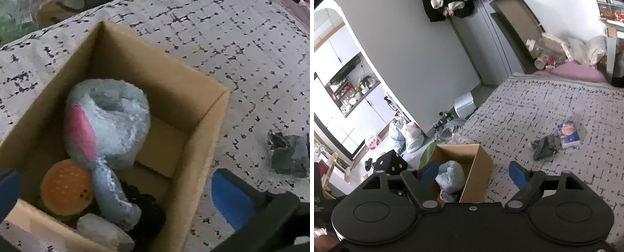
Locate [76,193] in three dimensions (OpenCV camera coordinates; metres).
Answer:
(-0.067, 0.059, 0.277)

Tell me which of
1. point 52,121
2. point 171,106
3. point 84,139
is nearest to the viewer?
point 84,139

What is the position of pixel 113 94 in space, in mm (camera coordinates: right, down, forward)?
(-38, -29, 298)

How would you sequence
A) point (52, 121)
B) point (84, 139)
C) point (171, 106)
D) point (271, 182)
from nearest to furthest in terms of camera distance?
point (84, 139), point (52, 121), point (171, 106), point (271, 182)

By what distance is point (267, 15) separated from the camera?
1.887 ft

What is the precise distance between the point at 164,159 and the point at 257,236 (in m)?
0.28

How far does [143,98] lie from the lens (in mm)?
307

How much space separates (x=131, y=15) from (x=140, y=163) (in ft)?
0.73

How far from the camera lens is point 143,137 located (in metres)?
0.29

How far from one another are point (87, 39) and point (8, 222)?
186mm

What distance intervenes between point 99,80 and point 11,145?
4.24 inches

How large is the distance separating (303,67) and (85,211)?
0.45 meters

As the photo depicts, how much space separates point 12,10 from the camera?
90.3 centimetres

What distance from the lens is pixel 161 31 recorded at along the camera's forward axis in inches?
17.95

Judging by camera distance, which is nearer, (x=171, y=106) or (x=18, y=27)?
(x=171, y=106)

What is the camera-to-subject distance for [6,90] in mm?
324

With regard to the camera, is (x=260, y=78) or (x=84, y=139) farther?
(x=260, y=78)

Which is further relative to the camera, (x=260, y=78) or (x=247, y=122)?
(x=260, y=78)

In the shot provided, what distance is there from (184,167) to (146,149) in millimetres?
50

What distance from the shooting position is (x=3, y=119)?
310mm

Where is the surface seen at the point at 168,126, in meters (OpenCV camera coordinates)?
(0.015, 0.000, 0.377)

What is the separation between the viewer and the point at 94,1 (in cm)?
102.5

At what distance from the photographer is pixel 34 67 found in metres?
0.35
